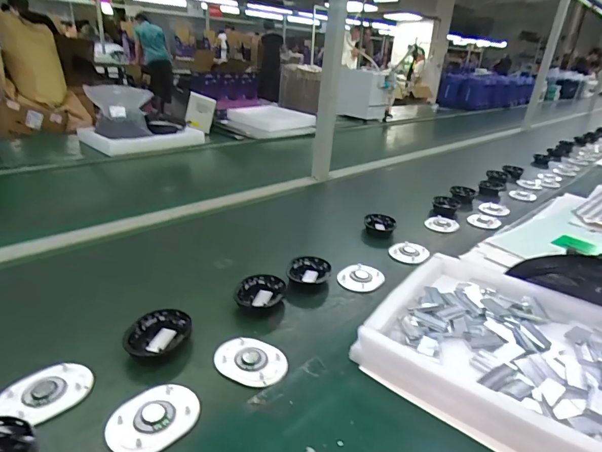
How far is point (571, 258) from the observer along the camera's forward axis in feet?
2.055

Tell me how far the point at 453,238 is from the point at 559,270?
273 mm

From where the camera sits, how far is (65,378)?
1.454ft

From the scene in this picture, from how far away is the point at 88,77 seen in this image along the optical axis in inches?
98.21

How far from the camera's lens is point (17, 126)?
7.279ft

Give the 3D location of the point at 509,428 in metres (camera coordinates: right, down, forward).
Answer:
(0.207, 0.201, 0.393)

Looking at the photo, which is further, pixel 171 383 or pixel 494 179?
pixel 494 179

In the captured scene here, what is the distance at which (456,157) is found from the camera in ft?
5.569

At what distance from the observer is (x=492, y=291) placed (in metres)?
0.620

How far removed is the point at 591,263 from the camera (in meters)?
0.611

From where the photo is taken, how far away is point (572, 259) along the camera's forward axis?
0.625 m

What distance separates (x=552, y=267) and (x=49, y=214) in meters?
1.216

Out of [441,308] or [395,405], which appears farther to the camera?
[441,308]

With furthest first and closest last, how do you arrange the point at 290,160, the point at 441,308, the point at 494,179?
the point at 290,160 > the point at 494,179 > the point at 441,308

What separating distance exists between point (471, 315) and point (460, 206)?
53.2 cm

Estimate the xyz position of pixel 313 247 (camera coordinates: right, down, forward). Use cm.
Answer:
(3.2, 5.5, 100.4)

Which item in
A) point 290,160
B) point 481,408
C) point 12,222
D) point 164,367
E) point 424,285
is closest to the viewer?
point 481,408

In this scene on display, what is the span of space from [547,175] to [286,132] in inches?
40.81

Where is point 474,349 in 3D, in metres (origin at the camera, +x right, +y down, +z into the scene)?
(0.220, 0.157, 0.500)

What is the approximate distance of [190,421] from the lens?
0.403m

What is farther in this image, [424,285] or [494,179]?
[494,179]

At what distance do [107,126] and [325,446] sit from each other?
1.251 meters

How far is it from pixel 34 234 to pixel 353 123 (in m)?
1.524
